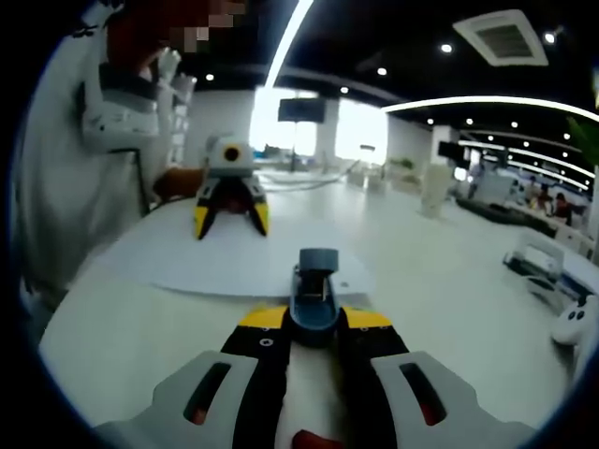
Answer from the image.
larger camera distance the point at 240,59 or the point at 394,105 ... the point at 394,105
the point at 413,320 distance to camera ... 0.12 m
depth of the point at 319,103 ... 2.17 m
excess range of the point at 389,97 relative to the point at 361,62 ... 1.18 m
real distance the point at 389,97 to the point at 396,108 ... 0.71 m
